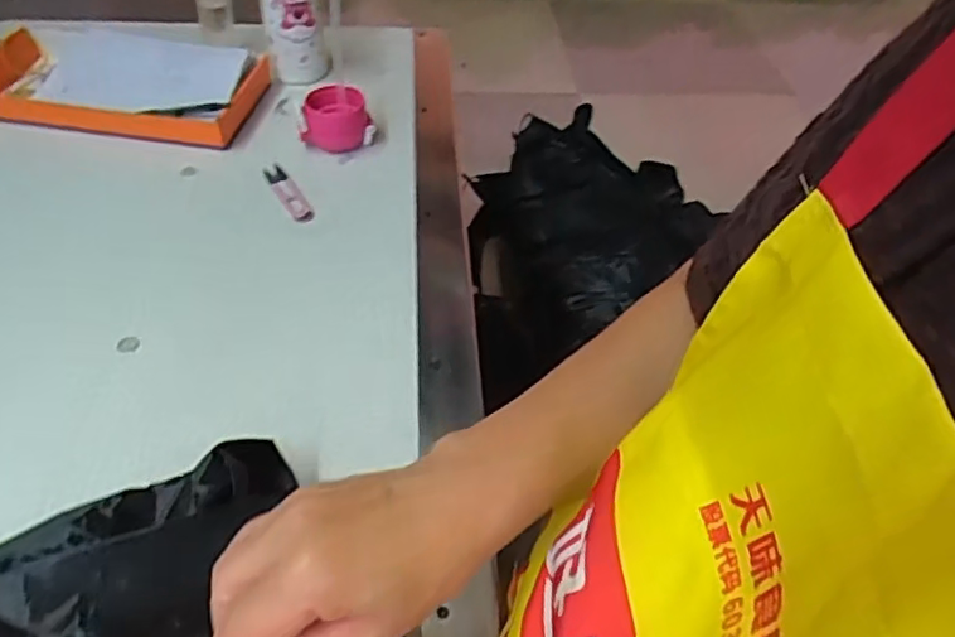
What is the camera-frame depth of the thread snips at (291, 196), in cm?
74.4
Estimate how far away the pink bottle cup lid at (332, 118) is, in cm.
79.6
